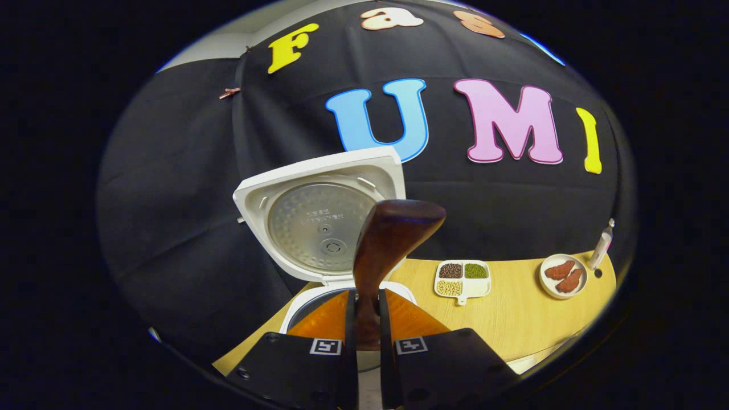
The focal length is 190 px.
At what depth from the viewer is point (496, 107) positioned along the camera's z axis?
14.31 inches

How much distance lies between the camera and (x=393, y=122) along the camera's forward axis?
515 millimetres

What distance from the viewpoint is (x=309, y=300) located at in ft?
0.951

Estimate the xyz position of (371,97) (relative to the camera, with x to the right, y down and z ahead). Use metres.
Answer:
(0.020, -0.412, 0.495)

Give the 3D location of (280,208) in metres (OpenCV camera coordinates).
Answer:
(-0.117, -0.001, 0.233)

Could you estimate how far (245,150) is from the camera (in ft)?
2.132

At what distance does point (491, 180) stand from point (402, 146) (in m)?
0.315

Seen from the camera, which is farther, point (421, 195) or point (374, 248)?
point (421, 195)

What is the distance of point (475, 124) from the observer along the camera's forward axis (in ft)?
1.391

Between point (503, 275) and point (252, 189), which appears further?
point (503, 275)

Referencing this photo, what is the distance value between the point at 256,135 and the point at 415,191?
69.3 cm

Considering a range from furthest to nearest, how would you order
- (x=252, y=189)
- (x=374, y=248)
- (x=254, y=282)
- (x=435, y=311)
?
(x=254, y=282)
(x=435, y=311)
(x=252, y=189)
(x=374, y=248)

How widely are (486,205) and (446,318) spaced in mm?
414

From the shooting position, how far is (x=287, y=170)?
8.09 inches

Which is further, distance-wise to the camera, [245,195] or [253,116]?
[253,116]

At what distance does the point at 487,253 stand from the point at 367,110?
2.361ft

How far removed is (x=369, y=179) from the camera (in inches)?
8.42

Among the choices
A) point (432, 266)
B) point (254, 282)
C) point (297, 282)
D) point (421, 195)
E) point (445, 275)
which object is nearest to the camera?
point (445, 275)

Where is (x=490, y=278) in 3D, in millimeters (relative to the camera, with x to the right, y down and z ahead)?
(349, 222, 385)

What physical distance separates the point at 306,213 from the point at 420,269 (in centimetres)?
43.6

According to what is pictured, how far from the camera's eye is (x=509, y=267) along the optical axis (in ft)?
1.324

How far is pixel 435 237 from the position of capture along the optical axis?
62.7cm

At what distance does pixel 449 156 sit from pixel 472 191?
145 millimetres
